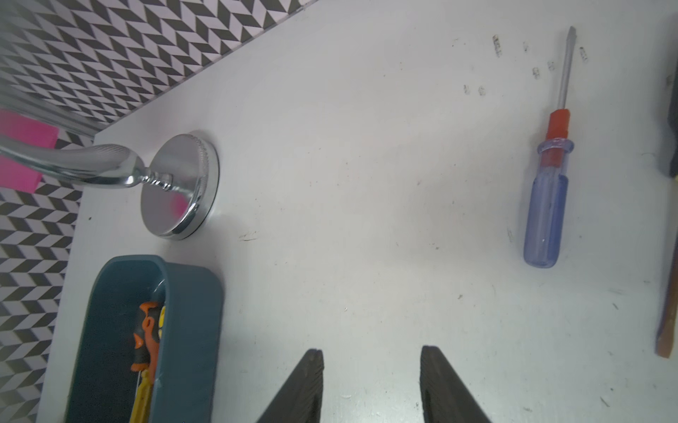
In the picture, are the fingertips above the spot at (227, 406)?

Yes

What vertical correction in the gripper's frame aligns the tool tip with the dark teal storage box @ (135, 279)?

123 mm down

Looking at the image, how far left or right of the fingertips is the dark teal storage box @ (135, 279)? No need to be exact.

307 mm left

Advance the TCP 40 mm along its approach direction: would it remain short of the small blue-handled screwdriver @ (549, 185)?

Yes

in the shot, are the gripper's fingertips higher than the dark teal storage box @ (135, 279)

No

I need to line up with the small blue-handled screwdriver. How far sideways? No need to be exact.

125 mm right

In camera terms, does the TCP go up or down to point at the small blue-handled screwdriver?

Up

